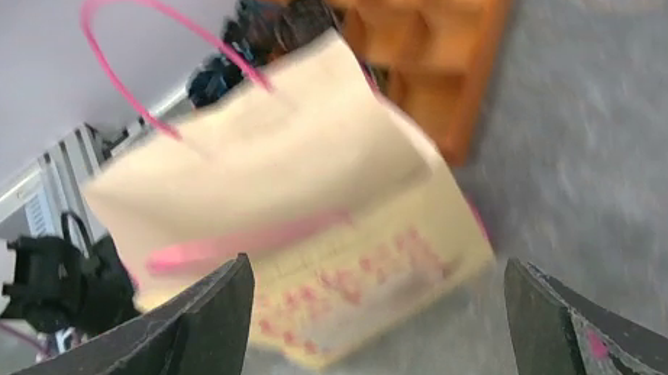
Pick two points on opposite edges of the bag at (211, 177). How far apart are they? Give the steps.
True span: about 19.5 cm
Edge pixels: (113, 236), (368, 85)
Span in pixels = sqrt((368 - 113)^2 + (236 - 85)^2) = 296 px
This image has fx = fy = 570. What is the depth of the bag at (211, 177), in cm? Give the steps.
Depth = focal length * true span / span in pixels = 570 * 19.5 / 296 = 37.6 cm
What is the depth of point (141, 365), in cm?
8.3
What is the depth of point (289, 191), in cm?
35.1
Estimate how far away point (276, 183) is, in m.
0.355
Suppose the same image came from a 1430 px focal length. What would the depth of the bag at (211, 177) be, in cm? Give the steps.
Depth = focal length * true span / span in pixels = 1430 * 19.5 / 296 = 94.2 cm
